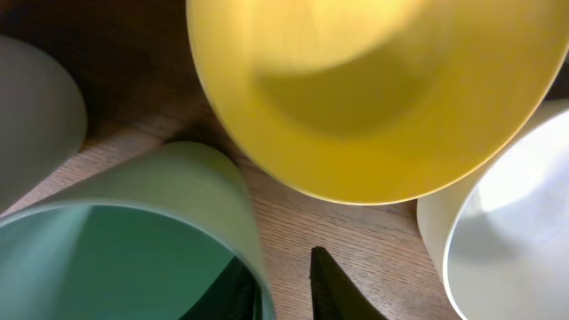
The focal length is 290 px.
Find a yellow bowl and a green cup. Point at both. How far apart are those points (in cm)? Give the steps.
Yellow bowl: pixel (372, 93), depth ≈ 13.8 cm
Green cup: pixel (119, 250), depth ≈ 12.1 cm
Difference in the image plane ≈ 13.2 cm
Depth difference = 13.8 − 12.1 = 1.7 cm
Distance = √(difference in the image plane² + depth difference²) = √(13.2² + 1.7²) = 13.3 cm
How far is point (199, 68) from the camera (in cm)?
8.3
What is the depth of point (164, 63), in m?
0.130
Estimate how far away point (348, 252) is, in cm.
17.0
